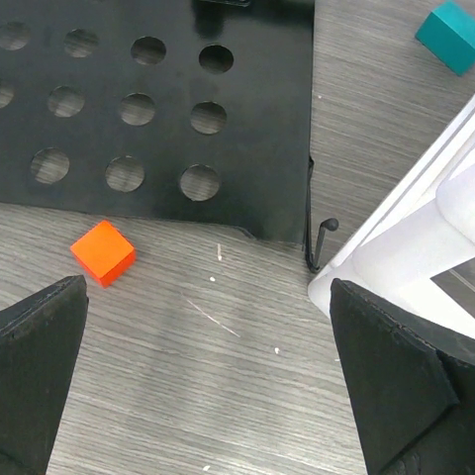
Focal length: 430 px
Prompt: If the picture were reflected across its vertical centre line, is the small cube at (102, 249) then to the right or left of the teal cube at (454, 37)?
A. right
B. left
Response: A

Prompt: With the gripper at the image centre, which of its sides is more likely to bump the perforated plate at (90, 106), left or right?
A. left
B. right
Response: A

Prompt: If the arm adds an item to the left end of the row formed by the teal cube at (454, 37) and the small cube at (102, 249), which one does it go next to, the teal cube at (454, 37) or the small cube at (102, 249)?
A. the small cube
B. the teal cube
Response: A

